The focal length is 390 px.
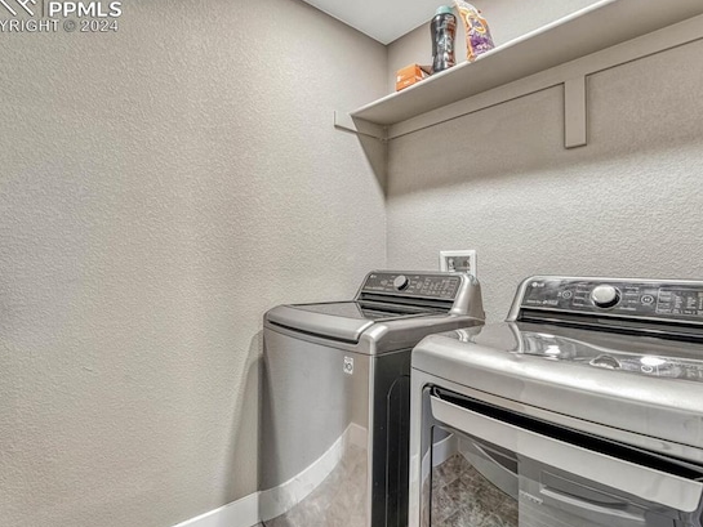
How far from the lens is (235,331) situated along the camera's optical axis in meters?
1.56

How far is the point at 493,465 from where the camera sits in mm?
759

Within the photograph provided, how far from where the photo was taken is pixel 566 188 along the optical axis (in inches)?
53.9

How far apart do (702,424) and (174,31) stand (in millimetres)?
1783

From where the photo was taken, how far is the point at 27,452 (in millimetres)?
1183

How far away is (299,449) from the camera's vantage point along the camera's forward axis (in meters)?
1.27

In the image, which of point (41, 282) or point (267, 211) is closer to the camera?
point (41, 282)

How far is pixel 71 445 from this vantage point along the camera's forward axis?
124cm

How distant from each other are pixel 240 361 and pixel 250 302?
0.23 metres

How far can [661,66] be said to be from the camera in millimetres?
1150

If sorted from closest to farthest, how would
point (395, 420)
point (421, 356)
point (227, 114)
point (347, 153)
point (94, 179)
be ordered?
point (421, 356)
point (395, 420)
point (94, 179)
point (227, 114)
point (347, 153)

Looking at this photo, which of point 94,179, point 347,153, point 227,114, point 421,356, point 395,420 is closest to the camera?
point 421,356

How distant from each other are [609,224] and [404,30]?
1372 millimetres

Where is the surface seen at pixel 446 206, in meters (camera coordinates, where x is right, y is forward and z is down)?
(0.44, 1.78, -0.26)

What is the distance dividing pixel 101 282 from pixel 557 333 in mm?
1377

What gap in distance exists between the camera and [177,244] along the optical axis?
1435 millimetres

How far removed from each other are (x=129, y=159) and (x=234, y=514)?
1.36 meters

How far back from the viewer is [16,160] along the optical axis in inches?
46.3

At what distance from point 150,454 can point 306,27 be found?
182 centimetres

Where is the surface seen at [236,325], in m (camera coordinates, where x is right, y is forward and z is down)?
(-0.45, 1.56, 0.24)

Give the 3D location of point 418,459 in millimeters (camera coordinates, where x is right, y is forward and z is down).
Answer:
(155, 888, 448)

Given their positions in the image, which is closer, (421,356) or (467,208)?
(421,356)

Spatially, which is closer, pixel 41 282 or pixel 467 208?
pixel 41 282
